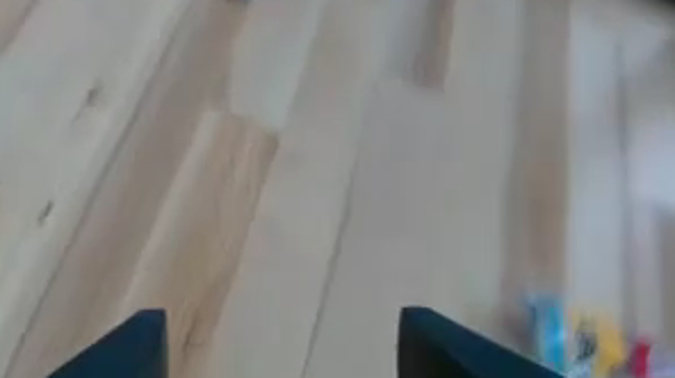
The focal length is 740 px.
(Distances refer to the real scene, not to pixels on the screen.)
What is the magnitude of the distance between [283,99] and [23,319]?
20.2cm

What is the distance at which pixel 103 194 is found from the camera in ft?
1.152

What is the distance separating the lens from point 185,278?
34.3cm

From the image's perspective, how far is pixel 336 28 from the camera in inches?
19.25

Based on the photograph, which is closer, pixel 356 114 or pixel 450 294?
pixel 450 294

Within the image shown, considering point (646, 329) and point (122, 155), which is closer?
point (122, 155)

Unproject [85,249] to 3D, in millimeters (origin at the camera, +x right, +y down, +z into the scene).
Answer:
(-117, 28, 330)

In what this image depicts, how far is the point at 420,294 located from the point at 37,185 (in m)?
0.201

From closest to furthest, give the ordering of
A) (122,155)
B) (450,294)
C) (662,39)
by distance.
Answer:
(122,155) < (450,294) < (662,39)

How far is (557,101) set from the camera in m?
0.531

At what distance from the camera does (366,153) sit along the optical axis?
0.435m

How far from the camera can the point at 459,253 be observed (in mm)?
418

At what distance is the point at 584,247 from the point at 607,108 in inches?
5.22

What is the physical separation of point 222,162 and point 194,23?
0.341 feet

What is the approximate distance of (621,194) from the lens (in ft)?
1.639

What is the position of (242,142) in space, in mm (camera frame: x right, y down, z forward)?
(-53, -25, 404)

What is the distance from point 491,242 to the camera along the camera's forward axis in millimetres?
431

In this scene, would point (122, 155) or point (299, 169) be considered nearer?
point (122, 155)

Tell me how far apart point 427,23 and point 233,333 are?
28.4 cm

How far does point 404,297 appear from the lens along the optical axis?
38.7 centimetres

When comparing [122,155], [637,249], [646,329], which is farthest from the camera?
[637,249]

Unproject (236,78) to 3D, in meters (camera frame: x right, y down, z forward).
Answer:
(-0.060, -0.064, 0.430)

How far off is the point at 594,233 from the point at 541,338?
4.84 inches
